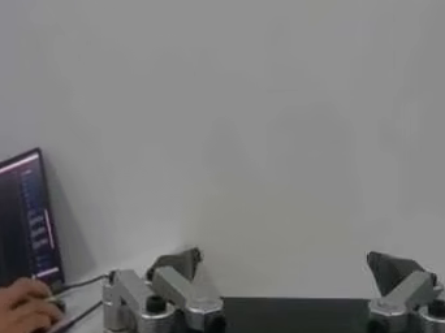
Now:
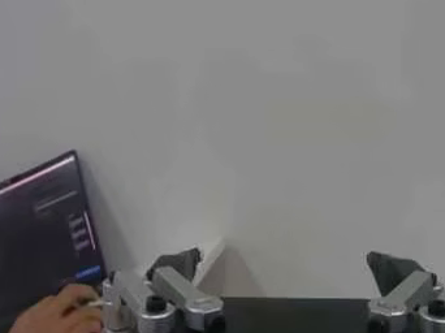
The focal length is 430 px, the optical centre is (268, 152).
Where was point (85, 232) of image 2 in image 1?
[44, 230]
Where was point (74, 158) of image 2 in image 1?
[39, 155]
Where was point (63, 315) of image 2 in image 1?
[10, 308]
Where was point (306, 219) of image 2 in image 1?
[265, 225]
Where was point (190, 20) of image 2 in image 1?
[161, 25]
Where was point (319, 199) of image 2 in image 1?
[279, 206]
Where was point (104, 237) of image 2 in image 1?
[64, 236]
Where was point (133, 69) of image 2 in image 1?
[102, 70]
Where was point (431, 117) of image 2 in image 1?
[388, 131]
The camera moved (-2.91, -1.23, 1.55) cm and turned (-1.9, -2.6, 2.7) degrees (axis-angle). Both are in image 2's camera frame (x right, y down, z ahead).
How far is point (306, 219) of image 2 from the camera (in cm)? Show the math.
In image 1: (265, 225)
Lens distortion: small
Corrected for the turn = (265, 225) rotated by (1.9, 2.6, -2.7) degrees = (288, 210)
Shift in x = 288 - 306 = -18 px
Pixels from centre = 288 - 268 = 20 px
Depth = (focal length × move right - pixels from centre × move ahead) / shift = (430 × (-2.91) - 20 × 1.55) / (-18) = (-1251.3 - 31) / (-18) = -1282.3 / (-18) = 71.2 cm
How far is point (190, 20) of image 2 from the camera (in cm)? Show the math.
In image 1: (161, 25)
Lens distortion: small
Corrected for the turn = (161, 25) rotated by (1.9, 2.6, -2.7) degrees = (174, 16)
Shift in x = 174 - 190 = -16 px
Pixels from centre = 174 - 268 = -94 px
Depth = (focal length × move right - pixels from centre × move ahead) / shift = (430 × (-2.91) - (-94) × 1.55) / (-16) = (-1251.3 - (-145.7)) / (-16) = -1105.6 / (-16) = 69.1 cm
